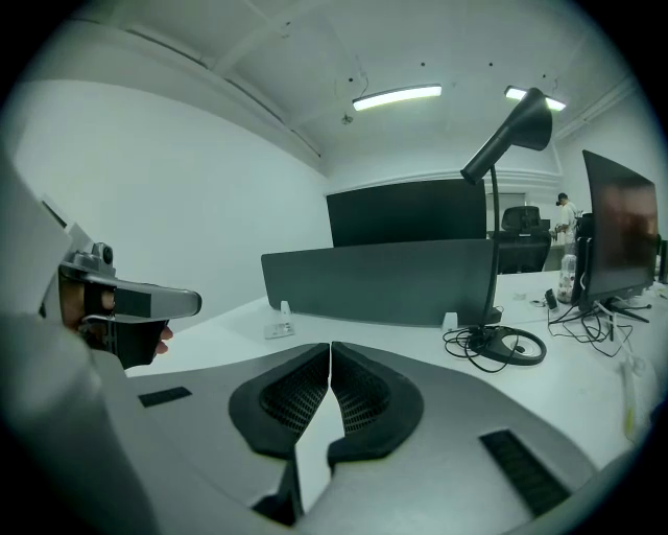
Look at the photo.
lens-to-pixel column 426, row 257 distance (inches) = 14.8
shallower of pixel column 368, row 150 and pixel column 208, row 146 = pixel column 208, row 146
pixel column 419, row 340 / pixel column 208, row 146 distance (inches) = 82.1
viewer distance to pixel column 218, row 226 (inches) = 49.1
